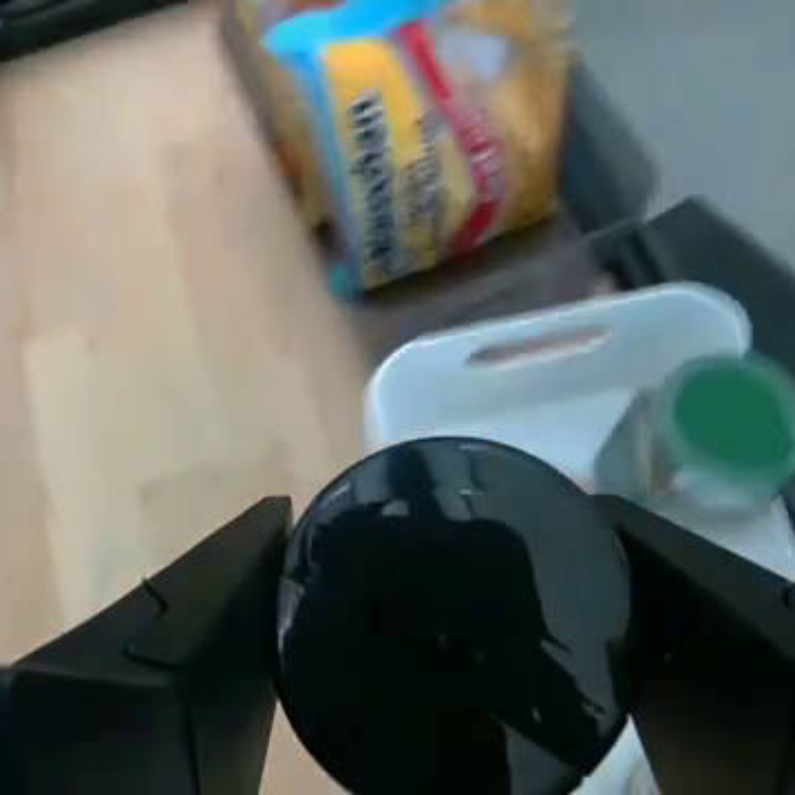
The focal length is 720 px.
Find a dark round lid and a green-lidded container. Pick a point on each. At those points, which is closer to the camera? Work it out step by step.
Dark round lid: at (456, 687), depth ≈ 8.1 cm
Green-lidded container: at (705, 451), depth ≈ 21.1 cm
Depths: 8.1 < 21.1
Closer: dark round lid
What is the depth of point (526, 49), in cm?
28.0
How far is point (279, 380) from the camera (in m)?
0.359
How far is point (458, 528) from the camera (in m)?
0.085
